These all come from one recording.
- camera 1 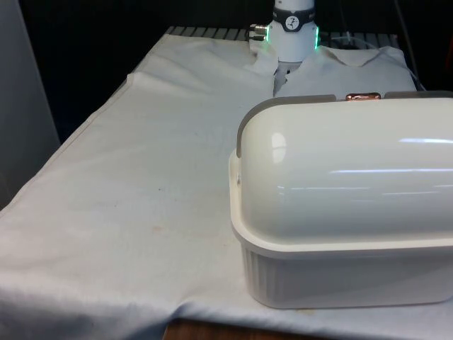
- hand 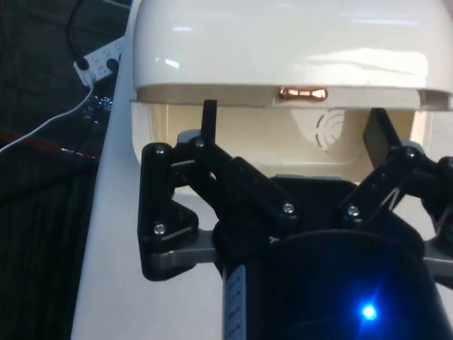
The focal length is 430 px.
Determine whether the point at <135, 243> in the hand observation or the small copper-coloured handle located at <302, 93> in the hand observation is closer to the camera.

The small copper-coloured handle located at <302, 93> in the hand observation

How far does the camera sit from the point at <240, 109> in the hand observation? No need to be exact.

About 631 millimetres

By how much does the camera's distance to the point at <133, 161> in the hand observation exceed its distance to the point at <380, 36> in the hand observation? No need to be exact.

About 280 millimetres

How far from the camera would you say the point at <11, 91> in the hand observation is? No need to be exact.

About 1435 millimetres

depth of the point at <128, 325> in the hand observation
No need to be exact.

About 690 millimetres

